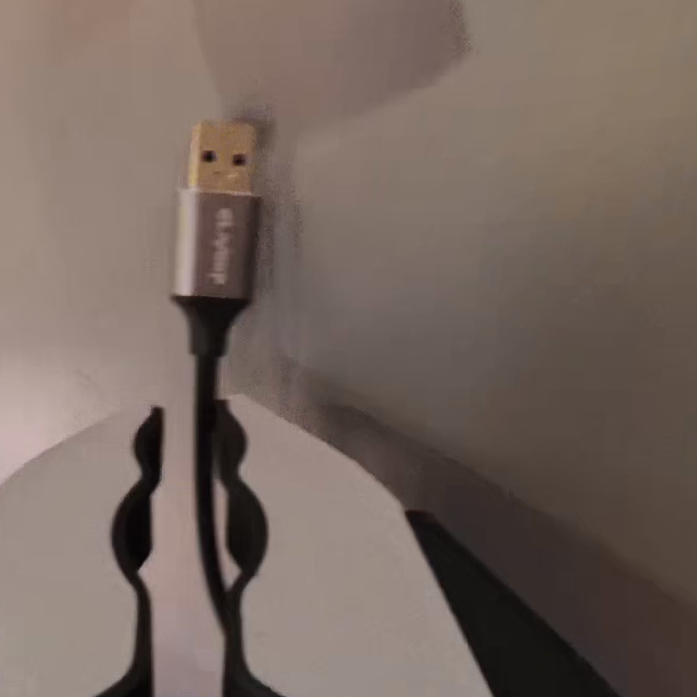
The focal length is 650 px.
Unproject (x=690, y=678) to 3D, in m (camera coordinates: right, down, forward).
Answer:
(0.048, 0.049, 0.101)

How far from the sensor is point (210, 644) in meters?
0.180

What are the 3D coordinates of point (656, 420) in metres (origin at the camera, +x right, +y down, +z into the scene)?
(0.040, 0.011, 0.101)

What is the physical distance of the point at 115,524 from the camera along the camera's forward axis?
0.274ft

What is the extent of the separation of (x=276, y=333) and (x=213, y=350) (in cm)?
1.6

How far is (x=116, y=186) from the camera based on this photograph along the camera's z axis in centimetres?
17.9

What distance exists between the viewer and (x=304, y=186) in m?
0.136

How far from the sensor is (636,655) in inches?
4.14

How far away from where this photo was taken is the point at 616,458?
0.105m

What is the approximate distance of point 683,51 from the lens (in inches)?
3.75

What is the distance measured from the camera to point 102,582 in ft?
0.241

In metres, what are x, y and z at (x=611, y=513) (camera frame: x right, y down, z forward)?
(0.037, 0.026, 0.106)

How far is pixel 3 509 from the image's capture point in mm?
82
